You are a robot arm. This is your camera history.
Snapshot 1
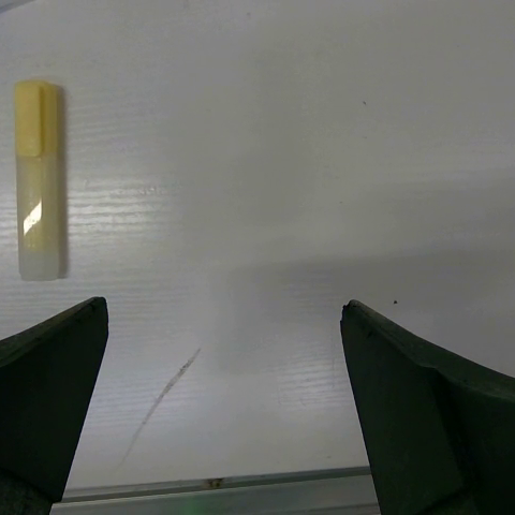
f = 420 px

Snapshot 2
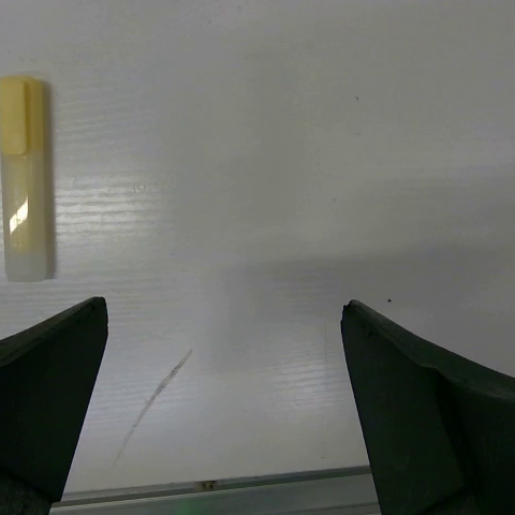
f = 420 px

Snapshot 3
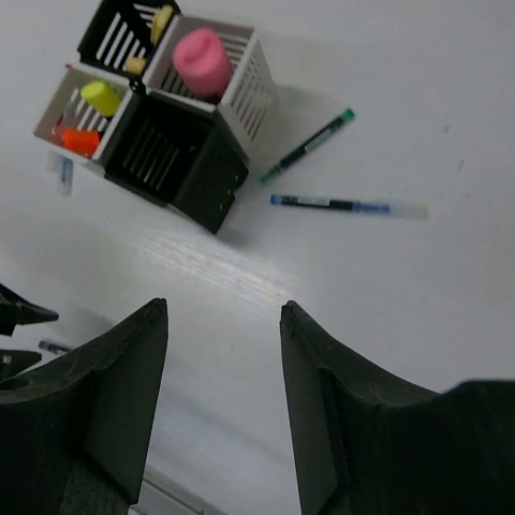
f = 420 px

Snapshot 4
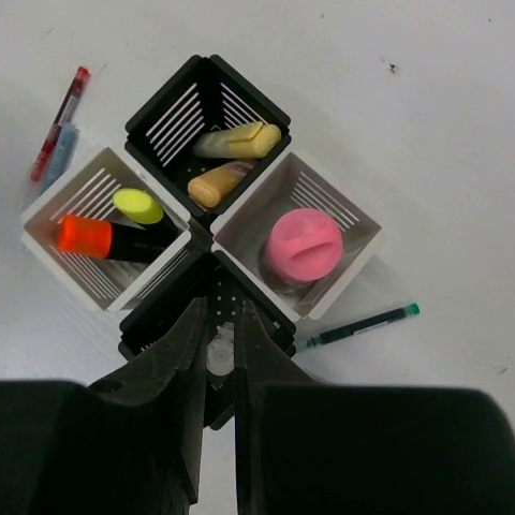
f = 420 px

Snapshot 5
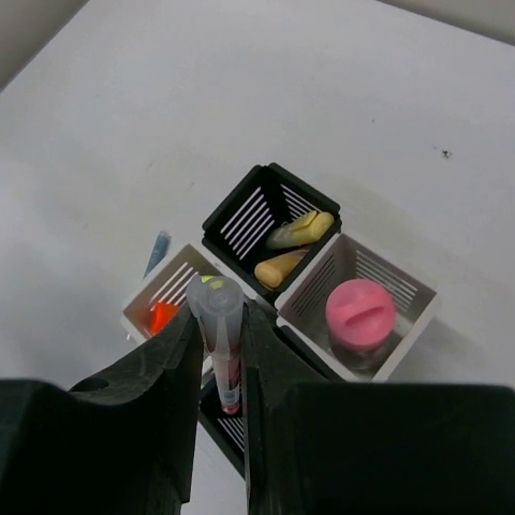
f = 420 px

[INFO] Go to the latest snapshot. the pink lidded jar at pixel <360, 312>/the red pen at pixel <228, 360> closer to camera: the red pen
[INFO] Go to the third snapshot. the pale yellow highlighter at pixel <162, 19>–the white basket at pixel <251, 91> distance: 0.103 meters
